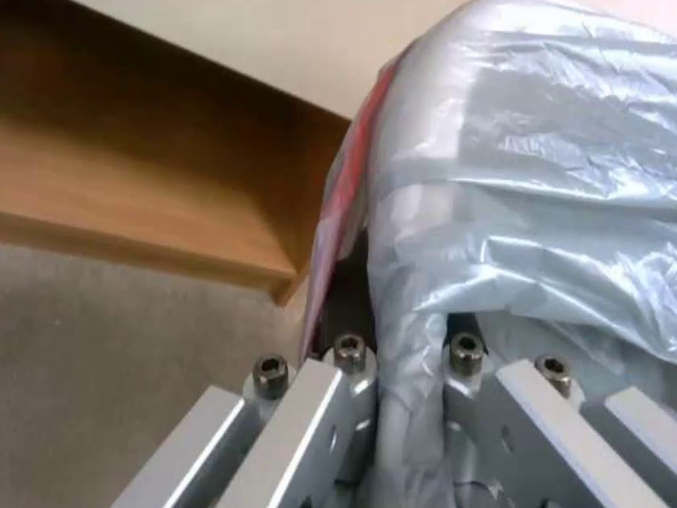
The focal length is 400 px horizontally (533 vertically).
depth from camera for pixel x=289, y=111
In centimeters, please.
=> Approximately 61.0 cm.
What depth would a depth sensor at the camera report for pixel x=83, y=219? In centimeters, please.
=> The camera is 40.7 cm from pixel x=83, y=219.
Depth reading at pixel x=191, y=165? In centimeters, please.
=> Maybe 49.1 cm.
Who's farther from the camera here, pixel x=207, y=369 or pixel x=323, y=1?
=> pixel x=207, y=369
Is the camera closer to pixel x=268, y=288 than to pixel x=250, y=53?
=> no
